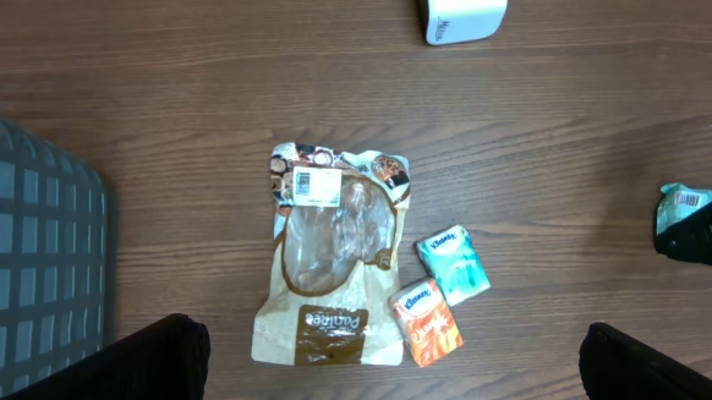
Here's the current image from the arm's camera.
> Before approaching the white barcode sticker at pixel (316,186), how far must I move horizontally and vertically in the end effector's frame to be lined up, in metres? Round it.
0.08 metres to the left; 0.10 metres down
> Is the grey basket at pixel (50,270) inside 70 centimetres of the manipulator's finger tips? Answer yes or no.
Yes
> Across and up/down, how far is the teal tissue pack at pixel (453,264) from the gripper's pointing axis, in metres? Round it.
0.06 metres to the right; 0.17 metres down
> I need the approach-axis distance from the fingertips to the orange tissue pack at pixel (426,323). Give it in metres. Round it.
About 0.23 metres
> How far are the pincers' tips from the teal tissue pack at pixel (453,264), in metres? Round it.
About 0.33 metres
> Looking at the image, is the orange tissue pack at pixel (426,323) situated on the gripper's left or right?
Right
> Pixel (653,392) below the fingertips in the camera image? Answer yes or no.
Yes
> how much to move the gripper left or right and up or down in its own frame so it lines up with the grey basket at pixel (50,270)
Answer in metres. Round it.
0.26 metres to the left; 0.11 metres down
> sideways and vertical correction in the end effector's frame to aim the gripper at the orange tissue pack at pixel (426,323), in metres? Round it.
0.03 metres to the right; 0.22 metres down
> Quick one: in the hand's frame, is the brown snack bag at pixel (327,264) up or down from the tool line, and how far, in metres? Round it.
0.17 metres down
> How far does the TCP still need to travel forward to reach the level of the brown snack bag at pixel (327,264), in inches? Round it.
About 11 inches
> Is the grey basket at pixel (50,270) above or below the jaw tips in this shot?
Above
